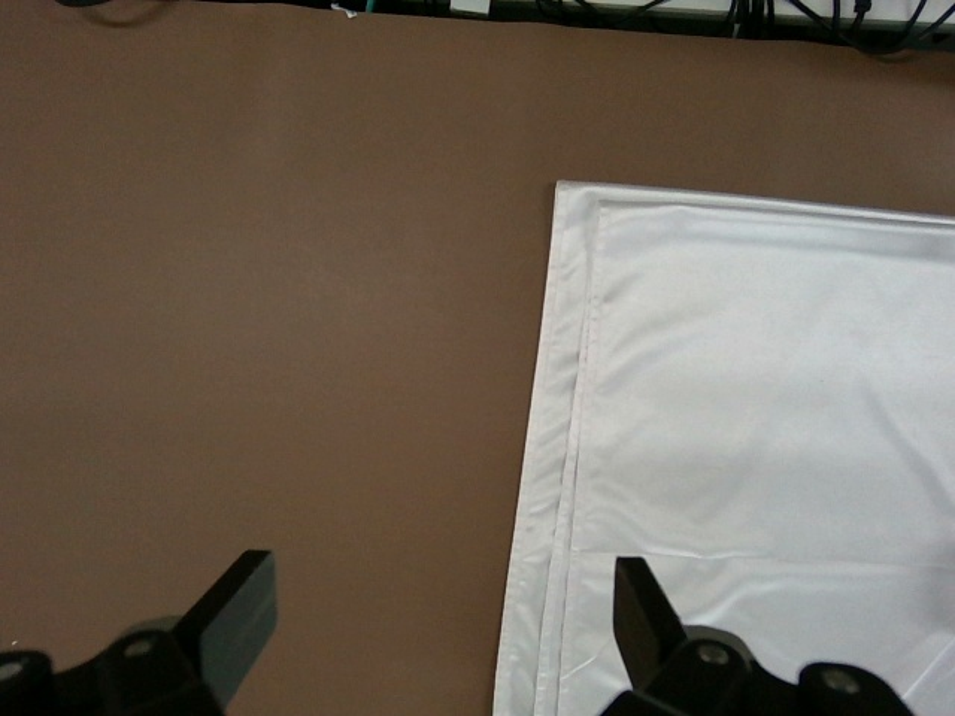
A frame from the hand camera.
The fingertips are 425 millimetres off the table.
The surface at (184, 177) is 0 millimetres above the table.
